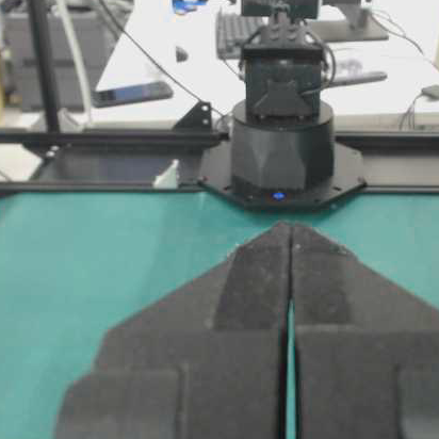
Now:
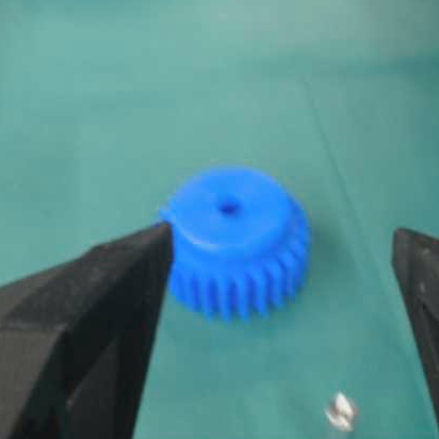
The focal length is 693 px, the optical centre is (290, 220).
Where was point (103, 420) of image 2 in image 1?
on the gripper
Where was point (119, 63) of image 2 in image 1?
hidden
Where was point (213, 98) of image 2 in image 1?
hidden
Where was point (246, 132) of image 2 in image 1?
hidden
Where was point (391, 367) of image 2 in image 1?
out of view
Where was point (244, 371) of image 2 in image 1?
out of view
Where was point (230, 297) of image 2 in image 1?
out of view
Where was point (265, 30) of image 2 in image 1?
[416, 283]
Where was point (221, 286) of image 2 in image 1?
out of view
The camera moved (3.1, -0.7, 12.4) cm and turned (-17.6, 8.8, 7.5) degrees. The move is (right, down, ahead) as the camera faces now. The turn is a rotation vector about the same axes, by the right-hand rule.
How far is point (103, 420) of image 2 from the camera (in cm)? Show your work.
In image 1: it moves with the camera, so can't triangulate
Depth ≈ 11.9 cm
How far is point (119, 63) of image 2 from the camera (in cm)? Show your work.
In image 1: hidden, so can't triangulate
Depth ≈ 51.4 cm
